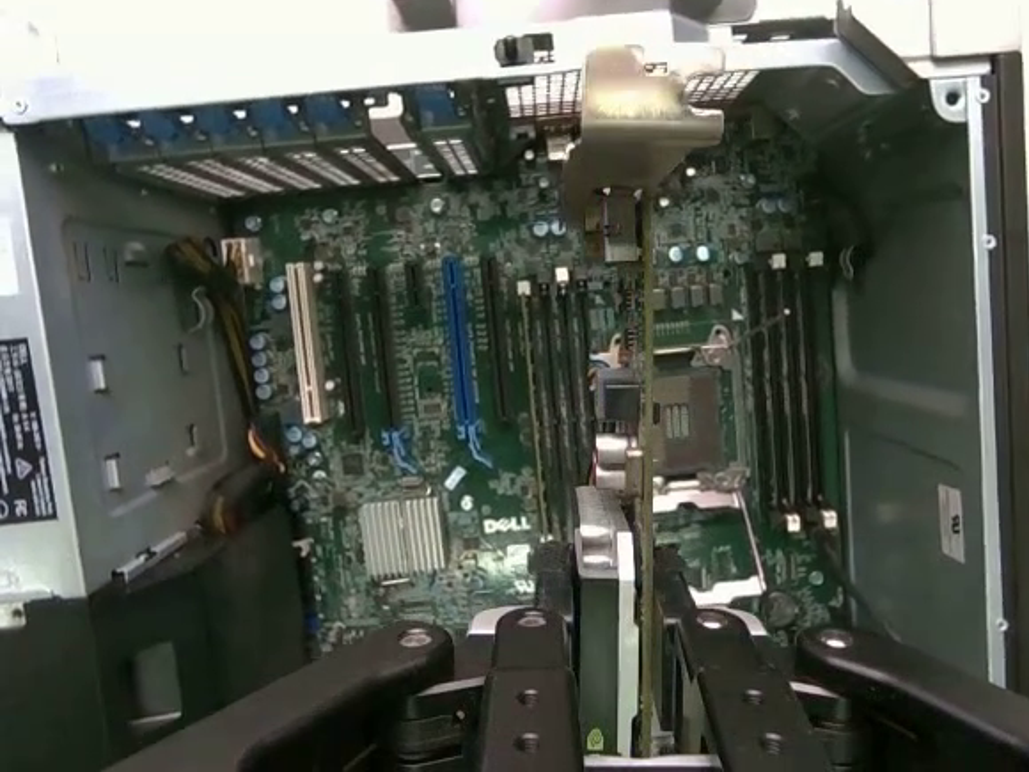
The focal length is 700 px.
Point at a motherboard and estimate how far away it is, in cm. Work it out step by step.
Position in the image: (444, 341)
Edges: (280, 429), (830, 370)
Apparent size = sqrt((830 - 280)**2 + (429 - 370)**2) = 553 px
Real size ~ 30.9 cm
Distance from the camera = focal length * real size / apparent size = 700 * 30.9 / 553 = 39.1 cm
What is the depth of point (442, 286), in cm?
38.3
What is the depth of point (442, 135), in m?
0.283
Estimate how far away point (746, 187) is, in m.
0.385
